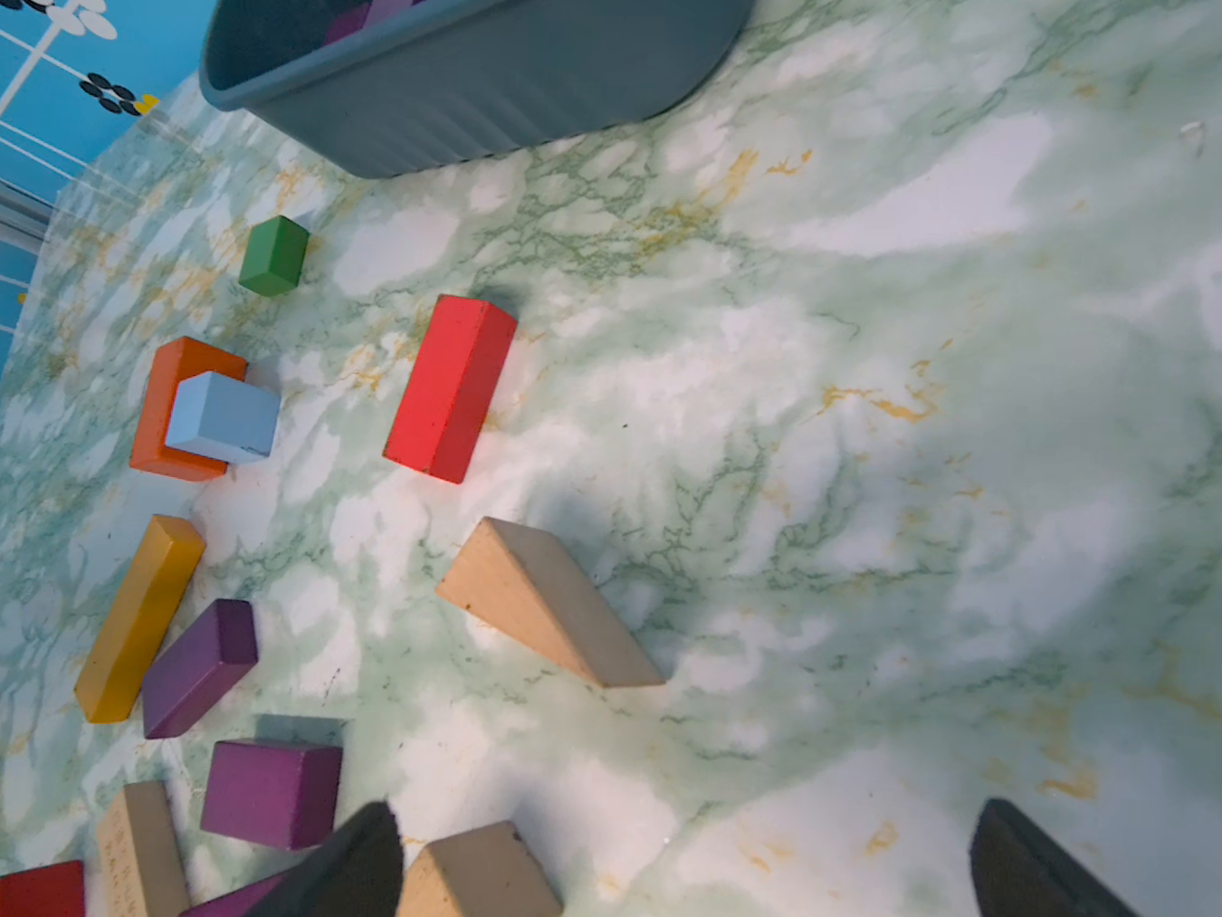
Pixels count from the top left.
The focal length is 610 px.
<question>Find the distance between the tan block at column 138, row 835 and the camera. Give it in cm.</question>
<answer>24.3 cm.</answer>
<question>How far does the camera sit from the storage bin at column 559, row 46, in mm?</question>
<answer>177 mm.</answer>
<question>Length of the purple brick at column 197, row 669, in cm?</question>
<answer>6.7 cm.</answer>
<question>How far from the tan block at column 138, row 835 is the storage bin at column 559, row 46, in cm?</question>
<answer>31.6 cm.</answer>
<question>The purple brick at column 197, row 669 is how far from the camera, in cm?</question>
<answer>24.7 cm.</answer>
